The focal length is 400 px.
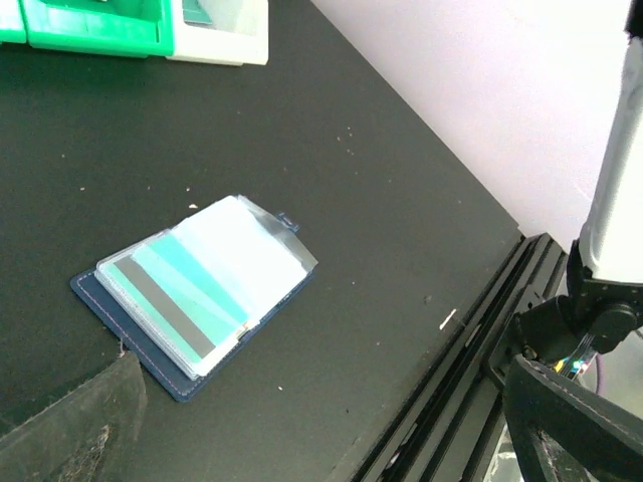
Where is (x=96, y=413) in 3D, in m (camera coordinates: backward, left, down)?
(-0.076, 0.044, 0.033)

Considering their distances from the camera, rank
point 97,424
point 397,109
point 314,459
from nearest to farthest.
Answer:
point 97,424 → point 314,459 → point 397,109

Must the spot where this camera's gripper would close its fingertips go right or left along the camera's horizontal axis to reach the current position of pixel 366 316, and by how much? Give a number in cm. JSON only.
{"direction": "right", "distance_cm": 3.9}

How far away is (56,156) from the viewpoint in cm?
28.7

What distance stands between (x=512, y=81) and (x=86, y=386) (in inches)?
29.24

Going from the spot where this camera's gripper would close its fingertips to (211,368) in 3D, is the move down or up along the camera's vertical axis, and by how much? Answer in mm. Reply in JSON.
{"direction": "down", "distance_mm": 46}

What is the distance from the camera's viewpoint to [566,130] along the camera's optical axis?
2.065 ft

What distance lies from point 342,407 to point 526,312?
0.274m

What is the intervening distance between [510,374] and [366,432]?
0.760 feet

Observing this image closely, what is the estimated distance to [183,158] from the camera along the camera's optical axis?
35.0cm

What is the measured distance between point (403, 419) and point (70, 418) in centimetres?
29.9

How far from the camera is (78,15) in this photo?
0.318 metres

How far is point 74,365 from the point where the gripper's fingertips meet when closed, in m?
0.192

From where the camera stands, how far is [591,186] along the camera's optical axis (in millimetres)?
636

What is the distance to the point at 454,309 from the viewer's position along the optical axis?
1.430 feet

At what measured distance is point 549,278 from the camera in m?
0.597

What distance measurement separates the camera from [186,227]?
299mm

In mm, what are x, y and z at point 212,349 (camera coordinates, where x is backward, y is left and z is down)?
(-257, 72, 69)

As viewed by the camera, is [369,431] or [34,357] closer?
[34,357]

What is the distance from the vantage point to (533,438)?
8.2 centimetres

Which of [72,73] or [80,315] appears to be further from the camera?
[72,73]

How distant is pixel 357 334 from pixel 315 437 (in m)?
0.096

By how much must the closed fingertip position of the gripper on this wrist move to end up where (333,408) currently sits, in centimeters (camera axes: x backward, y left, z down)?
(-19.6, -0.7, 8.9)

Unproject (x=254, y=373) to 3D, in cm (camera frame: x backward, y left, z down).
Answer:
(-27.4, 4.7, 9.0)

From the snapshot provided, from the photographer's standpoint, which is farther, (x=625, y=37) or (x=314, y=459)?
(x=625, y=37)

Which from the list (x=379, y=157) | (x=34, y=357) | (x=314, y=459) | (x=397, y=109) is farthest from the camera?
(x=397, y=109)

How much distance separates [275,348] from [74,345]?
0.425ft
